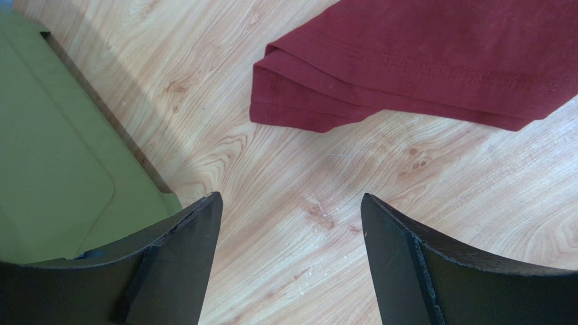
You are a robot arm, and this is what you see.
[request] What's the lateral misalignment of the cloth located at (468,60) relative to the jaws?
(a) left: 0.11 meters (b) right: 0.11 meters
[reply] b
